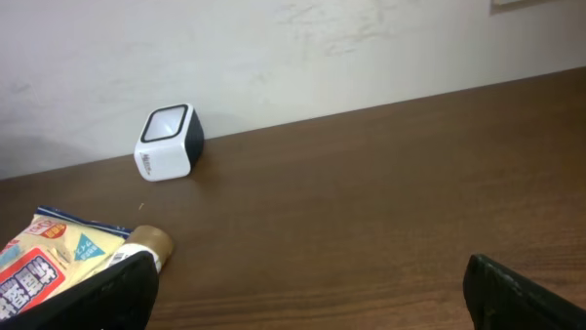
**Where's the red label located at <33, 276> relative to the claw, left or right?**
left

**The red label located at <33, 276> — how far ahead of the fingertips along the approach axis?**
139 mm

